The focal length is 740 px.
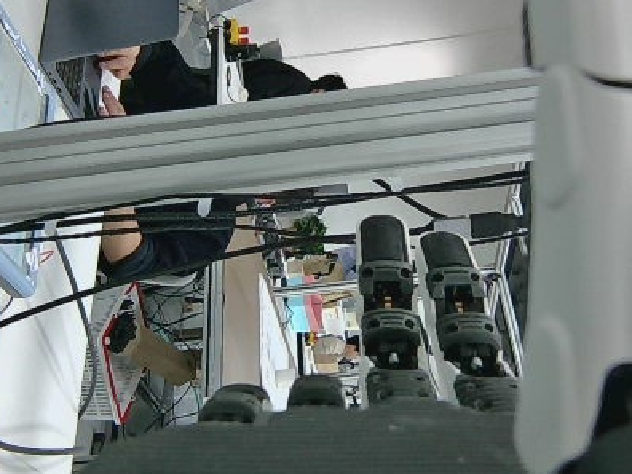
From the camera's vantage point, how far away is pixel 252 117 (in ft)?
1.644

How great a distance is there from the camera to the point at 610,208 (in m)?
0.074

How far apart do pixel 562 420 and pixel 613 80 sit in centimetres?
3.5

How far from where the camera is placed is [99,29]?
45.25 inches

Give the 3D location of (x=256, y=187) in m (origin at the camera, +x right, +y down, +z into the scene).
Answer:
(-0.040, -0.033, 0.489)

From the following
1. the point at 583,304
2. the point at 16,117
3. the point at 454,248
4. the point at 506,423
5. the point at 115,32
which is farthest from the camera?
the point at 115,32

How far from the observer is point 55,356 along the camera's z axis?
3.603ft

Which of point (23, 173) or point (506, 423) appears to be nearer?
point (506, 423)

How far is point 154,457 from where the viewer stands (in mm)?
93

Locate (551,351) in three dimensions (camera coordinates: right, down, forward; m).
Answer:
(0.025, 0.012, 0.078)

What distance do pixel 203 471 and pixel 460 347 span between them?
137mm

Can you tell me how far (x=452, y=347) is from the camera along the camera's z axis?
0.700ft

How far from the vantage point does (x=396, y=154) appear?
481mm

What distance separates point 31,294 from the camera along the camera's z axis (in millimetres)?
835

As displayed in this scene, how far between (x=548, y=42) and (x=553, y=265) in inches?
0.98

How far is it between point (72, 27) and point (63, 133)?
0.733 metres

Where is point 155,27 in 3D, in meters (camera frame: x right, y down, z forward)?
(-0.248, -0.324, 1.136)

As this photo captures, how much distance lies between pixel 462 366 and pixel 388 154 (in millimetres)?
283

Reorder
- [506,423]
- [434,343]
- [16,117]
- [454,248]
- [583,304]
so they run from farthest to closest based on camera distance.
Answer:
[16,117], [454,248], [434,343], [506,423], [583,304]

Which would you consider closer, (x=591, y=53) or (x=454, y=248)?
(x=591, y=53)

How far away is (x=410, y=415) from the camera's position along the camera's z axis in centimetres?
10.7

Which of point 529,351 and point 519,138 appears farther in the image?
point 519,138

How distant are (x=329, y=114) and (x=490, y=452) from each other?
41.3 centimetres
